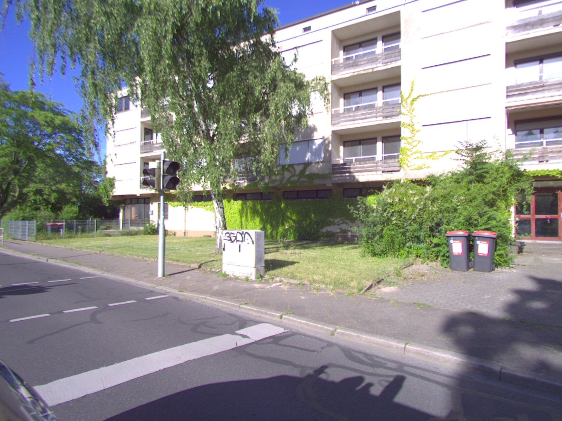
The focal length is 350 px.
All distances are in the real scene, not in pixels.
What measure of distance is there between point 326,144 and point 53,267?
13765mm

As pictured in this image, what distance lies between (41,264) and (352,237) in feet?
47.7

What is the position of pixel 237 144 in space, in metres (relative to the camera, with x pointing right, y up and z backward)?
(-1.37, 2.04, -11.22)

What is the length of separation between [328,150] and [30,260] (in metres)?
14.8

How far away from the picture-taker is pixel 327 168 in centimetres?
1952

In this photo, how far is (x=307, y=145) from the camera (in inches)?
799

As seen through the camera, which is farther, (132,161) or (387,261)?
(132,161)

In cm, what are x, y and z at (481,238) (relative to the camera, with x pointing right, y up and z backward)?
(526, -71, -899)

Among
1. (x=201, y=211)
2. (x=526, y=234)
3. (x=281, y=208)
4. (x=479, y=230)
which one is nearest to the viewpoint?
(x=526, y=234)

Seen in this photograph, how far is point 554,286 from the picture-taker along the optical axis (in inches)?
287

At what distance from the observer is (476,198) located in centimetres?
1002

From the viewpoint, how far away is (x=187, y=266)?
1083 centimetres

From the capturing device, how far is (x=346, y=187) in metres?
20.3

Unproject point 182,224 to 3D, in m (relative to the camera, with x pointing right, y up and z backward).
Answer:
(-7.64, -1.04, -27.65)

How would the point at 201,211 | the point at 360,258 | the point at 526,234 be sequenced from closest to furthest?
the point at 526,234 → the point at 360,258 → the point at 201,211

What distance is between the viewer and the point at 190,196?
13437 millimetres

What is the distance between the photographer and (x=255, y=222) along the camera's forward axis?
23646 millimetres

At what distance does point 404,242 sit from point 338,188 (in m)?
9.45

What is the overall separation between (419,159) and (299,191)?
7712 millimetres

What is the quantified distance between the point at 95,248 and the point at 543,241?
20.6m

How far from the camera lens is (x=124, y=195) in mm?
29524

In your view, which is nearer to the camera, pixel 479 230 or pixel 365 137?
pixel 479 230

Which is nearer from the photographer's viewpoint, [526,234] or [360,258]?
[526,234]
